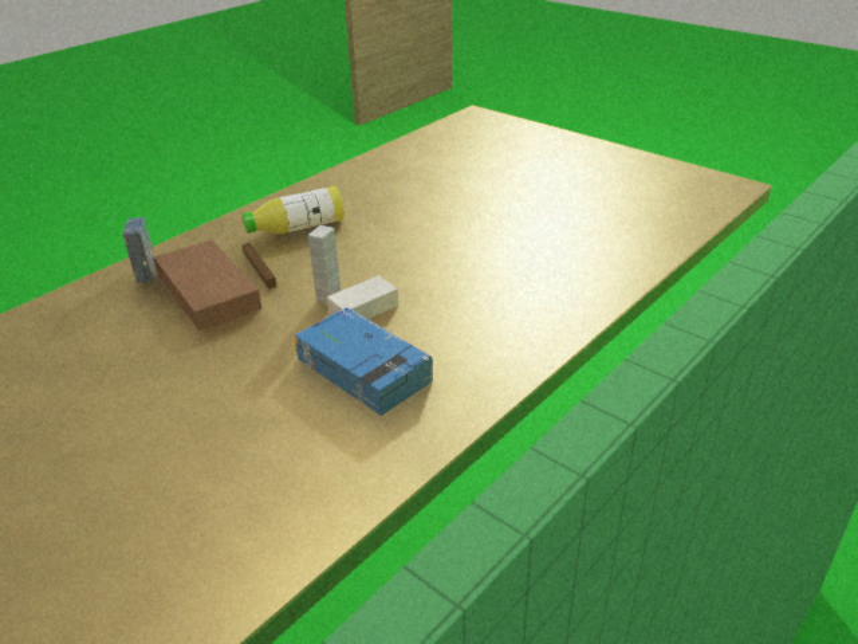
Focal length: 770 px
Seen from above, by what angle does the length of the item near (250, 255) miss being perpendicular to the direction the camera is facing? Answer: 61 degrees.
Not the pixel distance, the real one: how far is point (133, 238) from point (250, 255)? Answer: 15.1cm.
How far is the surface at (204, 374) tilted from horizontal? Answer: 0 degrees.
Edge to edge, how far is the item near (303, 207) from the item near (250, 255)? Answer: 2.4cm.
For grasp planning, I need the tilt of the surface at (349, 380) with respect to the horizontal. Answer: 89 degrees.
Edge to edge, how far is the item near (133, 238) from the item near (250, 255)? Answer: 11.8cm.
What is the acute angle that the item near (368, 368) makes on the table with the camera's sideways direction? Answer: 45 degrees.
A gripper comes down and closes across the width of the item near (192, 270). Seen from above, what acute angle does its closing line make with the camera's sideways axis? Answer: 33 degrees.
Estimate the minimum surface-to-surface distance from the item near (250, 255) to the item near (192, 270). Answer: 2.6cm.
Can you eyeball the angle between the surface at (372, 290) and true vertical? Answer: 89 degrees.
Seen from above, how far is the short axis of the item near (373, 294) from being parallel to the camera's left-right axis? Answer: 53 degrees.
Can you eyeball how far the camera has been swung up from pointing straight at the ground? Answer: 55 degrees.
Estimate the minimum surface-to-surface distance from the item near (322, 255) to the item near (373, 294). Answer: 1.6cm.
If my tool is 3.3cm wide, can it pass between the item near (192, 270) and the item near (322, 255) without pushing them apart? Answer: Yes.
